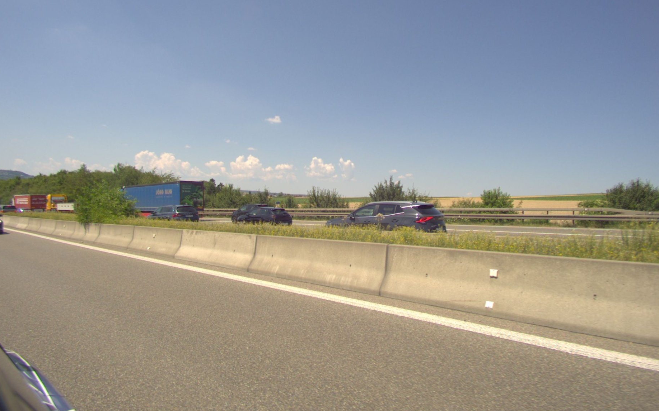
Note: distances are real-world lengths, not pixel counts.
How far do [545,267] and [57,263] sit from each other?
439 inches

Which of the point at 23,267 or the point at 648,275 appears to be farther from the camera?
the point at 23,267

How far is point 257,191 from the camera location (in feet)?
151

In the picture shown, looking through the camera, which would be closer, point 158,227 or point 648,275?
point 648,275

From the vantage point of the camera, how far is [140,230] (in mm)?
12267

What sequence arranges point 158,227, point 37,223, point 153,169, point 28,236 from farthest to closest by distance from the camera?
point 153,169
point 37,223
point 28,236
point 158,227

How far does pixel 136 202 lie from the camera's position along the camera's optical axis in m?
17.3

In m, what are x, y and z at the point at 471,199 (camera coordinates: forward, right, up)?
(29.48, 11.56, 0.45)

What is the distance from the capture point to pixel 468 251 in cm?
514

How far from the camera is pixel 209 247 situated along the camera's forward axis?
9.35 m

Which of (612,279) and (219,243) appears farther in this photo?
(219,243)

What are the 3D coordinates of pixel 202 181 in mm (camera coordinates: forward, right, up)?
(36145, -12929, 2405)

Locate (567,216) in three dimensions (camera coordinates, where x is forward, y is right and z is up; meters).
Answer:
(21.40, 14.04, -0.62)

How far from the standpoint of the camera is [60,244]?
14.5 metres

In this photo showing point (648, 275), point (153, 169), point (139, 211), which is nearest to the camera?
point (648, 275)

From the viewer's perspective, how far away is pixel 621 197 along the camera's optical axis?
73.3 feet

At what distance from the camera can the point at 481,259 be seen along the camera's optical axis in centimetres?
500

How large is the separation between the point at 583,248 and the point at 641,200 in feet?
69.8

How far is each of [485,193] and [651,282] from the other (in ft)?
83.2

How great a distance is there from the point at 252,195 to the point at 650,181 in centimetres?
4031

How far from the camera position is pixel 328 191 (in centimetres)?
3704

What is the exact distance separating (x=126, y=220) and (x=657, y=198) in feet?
92.5

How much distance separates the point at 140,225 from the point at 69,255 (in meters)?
2.19
